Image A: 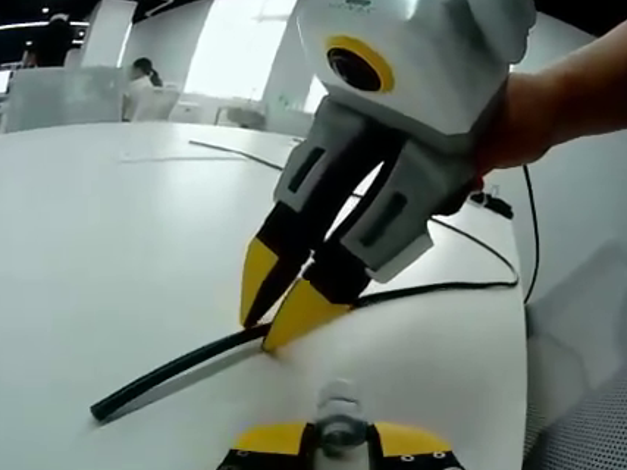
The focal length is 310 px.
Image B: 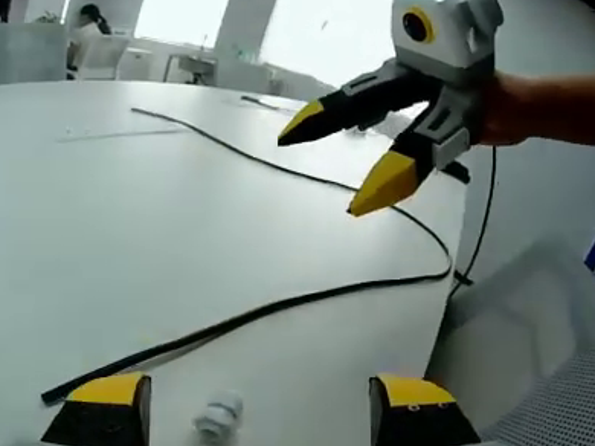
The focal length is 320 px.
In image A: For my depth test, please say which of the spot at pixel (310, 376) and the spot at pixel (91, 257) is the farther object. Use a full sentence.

Of the spot at pixel (310, 376) and the spot at pixel (91, 257), the one with the larger depth is the spot at pixel (91, 257).

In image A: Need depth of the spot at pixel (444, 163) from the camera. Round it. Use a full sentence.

Along the camera's viewing axis, the spot at pixel (444, 163) is 12 cm out.

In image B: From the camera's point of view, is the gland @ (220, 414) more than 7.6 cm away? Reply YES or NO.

YES

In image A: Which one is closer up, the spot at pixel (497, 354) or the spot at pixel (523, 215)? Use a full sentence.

Of the spot at pixel (497, 354) and the spot at pixel (523, 215), nearest the camera position is the spot at pixel (497, 354).

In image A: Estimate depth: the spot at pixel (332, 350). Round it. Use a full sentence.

The spot at pixel (332, 350) appears at a camera distance of 17 cm.

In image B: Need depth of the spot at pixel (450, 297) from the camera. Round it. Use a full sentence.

The z-distance from the camera to the spot at pixel (450, 297) is 41 cm.

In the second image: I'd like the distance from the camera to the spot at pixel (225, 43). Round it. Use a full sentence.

In camera coordinates, the spot at pixel (225, 43) has a depth of 312 cm.

